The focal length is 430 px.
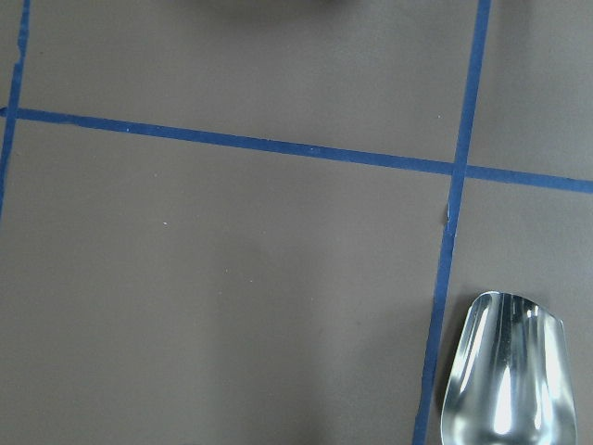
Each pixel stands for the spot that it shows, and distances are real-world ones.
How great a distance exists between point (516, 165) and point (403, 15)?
0.517ft

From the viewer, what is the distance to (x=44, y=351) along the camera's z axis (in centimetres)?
39.0

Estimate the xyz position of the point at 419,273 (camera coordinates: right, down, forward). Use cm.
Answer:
(10.3, 4.4, 36.1)

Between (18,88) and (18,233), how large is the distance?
133mm

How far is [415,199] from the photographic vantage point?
1.186 ft

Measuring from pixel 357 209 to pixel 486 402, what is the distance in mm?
187

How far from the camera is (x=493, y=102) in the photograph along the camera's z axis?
0.356 metres

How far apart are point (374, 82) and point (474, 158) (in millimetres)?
105

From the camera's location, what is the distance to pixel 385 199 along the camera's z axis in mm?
364

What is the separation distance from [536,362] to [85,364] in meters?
0.385

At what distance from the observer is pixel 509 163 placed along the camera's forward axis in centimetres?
35.5

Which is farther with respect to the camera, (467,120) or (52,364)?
(52,364)

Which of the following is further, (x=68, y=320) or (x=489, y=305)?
(x=68, y=320)

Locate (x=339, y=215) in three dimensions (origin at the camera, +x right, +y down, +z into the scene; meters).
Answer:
(0.036, -0.005, 0.367)

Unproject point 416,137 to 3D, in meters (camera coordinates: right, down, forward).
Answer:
(0.100, -0.070, 0.361)

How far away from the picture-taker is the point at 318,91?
36.8cm

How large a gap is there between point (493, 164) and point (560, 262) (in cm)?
9.7

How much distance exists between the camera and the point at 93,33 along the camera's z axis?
385mm

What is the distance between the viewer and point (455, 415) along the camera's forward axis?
34.8 centimetres

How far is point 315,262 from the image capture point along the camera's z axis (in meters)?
0.369

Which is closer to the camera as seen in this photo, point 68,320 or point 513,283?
point 513,283
